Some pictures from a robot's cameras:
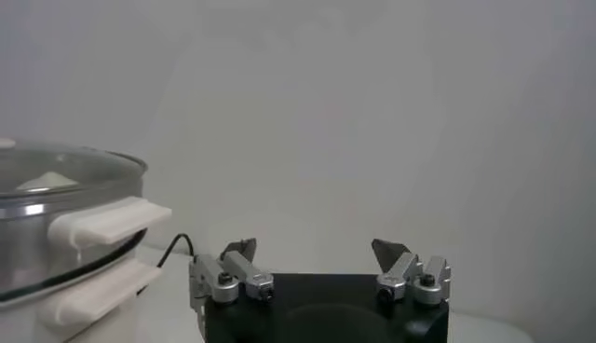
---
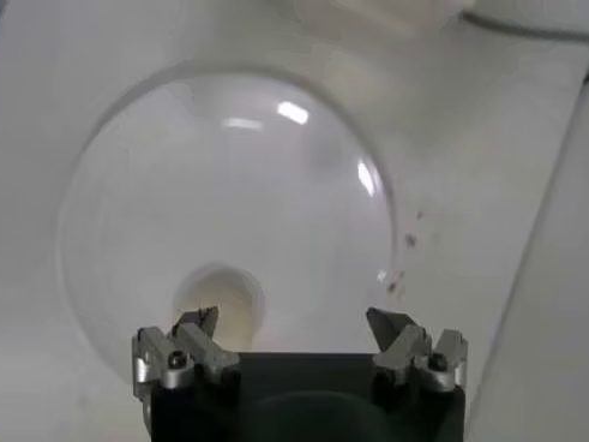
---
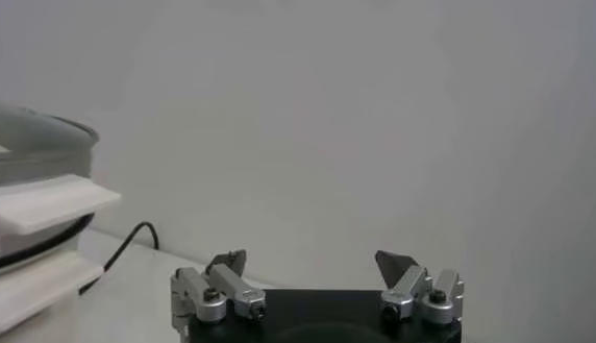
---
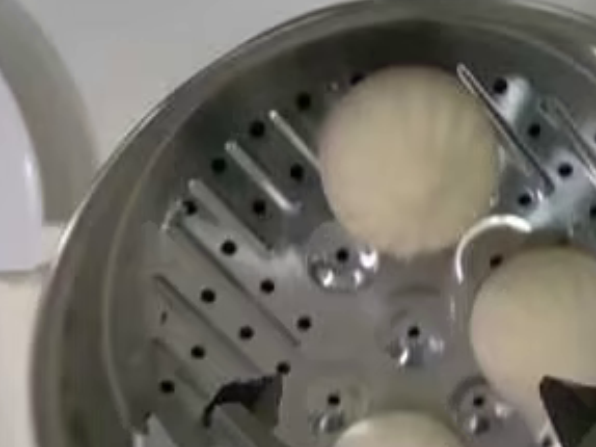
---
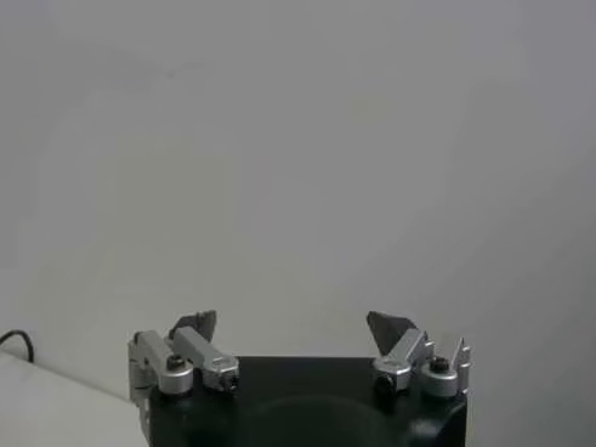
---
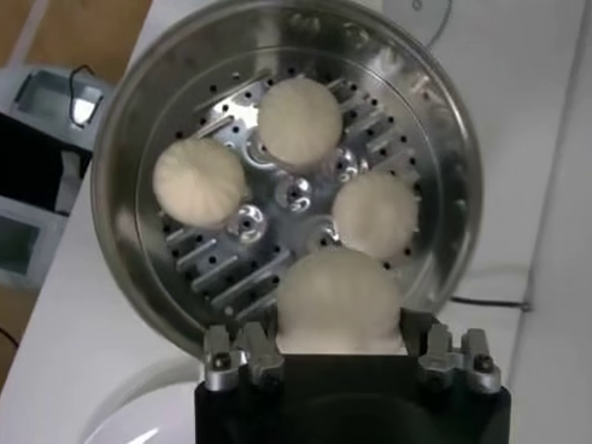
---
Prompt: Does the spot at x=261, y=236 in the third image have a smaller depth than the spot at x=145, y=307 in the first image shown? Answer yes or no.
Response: no

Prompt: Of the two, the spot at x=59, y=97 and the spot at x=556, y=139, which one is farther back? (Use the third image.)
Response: spot at x=59, y=97

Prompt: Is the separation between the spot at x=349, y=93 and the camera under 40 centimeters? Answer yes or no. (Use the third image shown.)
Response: no

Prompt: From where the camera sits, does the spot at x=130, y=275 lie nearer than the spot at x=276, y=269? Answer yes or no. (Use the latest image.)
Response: yes

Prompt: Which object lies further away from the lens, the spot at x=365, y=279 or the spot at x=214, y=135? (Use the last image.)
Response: spot at x=214, y=135

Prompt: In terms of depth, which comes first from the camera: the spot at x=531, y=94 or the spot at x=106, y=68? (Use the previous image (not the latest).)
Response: spot at x=531, y=94

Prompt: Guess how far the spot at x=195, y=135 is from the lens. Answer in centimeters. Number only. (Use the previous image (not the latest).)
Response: 54.3

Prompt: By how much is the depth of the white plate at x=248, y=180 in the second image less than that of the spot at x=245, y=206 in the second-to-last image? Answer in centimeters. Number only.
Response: 14.2

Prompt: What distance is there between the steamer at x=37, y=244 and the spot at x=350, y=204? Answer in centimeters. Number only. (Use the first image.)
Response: 43.2

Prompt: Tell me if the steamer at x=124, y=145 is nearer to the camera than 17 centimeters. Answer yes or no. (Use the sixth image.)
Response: no

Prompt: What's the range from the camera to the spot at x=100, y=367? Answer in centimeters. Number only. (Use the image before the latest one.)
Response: 56.4

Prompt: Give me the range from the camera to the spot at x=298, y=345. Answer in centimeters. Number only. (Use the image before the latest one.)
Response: 52.5

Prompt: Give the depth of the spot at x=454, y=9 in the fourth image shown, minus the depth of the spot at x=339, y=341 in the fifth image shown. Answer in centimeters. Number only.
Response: -29.7

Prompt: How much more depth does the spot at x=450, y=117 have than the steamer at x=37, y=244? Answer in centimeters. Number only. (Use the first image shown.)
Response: 28.5

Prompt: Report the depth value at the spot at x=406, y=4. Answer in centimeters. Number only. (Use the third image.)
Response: 46.0

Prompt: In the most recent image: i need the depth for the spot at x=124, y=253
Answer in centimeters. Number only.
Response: 30.9

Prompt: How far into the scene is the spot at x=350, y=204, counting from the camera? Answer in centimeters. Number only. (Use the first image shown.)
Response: 54.5

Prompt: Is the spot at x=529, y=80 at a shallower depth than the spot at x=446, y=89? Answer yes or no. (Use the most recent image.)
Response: no

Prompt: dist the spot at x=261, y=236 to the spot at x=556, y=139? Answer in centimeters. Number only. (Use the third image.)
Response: 43.6

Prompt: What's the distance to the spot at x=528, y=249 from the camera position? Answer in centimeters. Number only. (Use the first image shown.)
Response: 49.1

